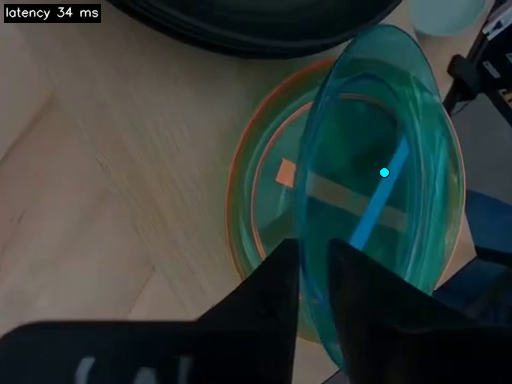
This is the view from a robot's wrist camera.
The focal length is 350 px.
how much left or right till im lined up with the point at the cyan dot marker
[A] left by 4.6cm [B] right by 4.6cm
[B]
